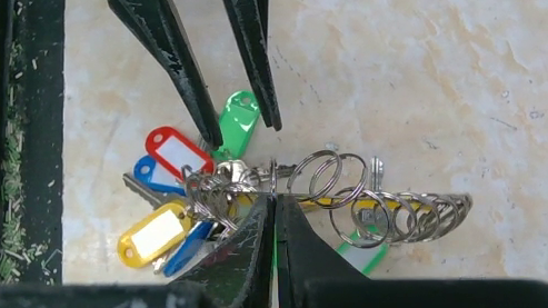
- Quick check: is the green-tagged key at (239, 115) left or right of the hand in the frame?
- Left
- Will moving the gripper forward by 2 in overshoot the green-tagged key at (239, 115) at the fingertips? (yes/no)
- No
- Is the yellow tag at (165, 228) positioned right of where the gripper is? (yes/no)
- No
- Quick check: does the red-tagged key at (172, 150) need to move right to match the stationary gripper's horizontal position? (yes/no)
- Yes
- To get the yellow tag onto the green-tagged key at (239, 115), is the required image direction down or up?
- Up
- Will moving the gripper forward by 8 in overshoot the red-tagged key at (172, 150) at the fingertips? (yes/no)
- Yes
